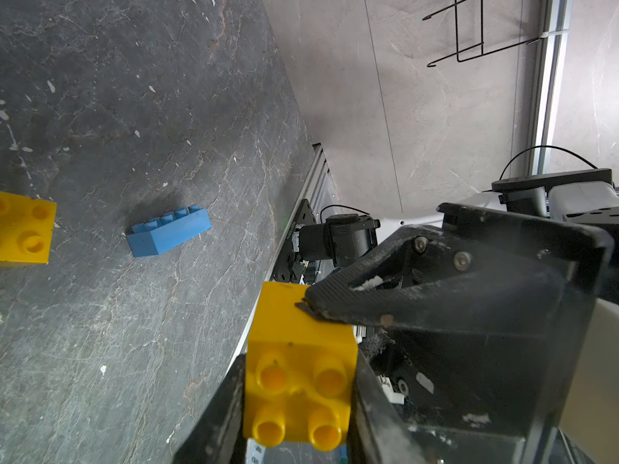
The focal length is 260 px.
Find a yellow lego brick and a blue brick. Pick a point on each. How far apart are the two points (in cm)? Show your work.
Yellow lego brick: at (299, 360), depth ≈ 7.7 cm
Blue brick: at (168, 237), depth ≈ 21.5 cm
Gap in the image plane ≈ 11.0 cm
Depth gap = 21.5 - 7.7 = 13.8 cm
Distance = sqrt(gap in the image plane^2 + depth gap^2) = sqrt(11.0^2 + 13.8^2) = 17.6 cm
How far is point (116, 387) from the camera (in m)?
0.195
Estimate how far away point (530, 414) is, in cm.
8.8
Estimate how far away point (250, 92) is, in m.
0.416
